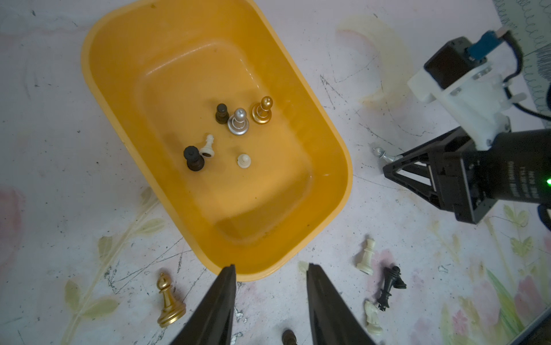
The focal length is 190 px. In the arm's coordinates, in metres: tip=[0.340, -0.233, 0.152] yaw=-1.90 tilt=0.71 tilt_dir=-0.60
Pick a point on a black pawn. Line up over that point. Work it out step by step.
Black pawn: at (196, 161)
Where the gripper would land: (247, 240)
Gap right in the picture ≈ -0.055 m
Gap up in the picture ≈ 0.075 m
Picture right, in the arm's axes = (cos(yaw), sin(yaw)) = (cos(-1.90), sin(-1.90)) = (-0.323, -0.946)
Picture up, in the arm's axes = (-sin(yaw), cos(yaw)) = (0.946, -0.323)
Move = gap right · picture right + gap up · picture up = -0.055 · (-0.323, -0.946) + 0.075 · (0.946, -0.323) = (0.089, 0.028) m
New position = tip + move = (0.340, -0.233) + (0.089, 0.028) = (0.429, -0.205) m
Length of the move = √(0.089² + 0.028²) = 0.093 m
Lined up before the move (within 0.02 m)? 0.093 ≥ 0.02, so no
